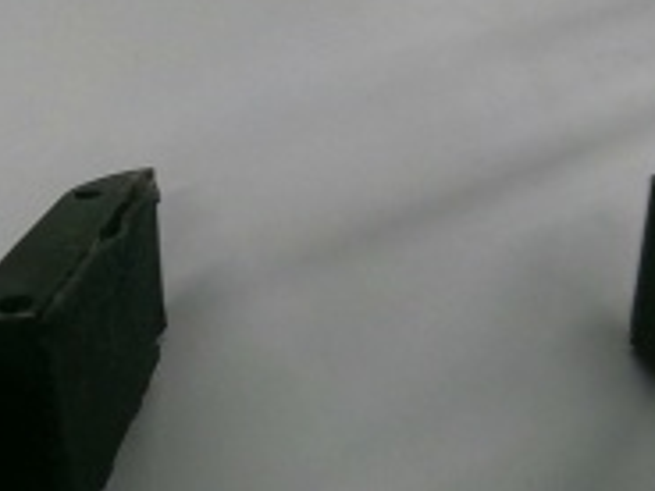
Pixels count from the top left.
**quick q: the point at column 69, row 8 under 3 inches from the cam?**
No.

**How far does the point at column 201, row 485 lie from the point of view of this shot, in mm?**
96 millimetres.

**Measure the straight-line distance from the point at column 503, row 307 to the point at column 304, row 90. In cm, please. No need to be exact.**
5 centimetres.

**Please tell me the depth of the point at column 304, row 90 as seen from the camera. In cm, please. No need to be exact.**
12 centimetres.

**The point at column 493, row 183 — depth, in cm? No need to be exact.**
12 centimetres.

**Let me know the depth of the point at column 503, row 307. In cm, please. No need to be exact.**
11 centimetres.

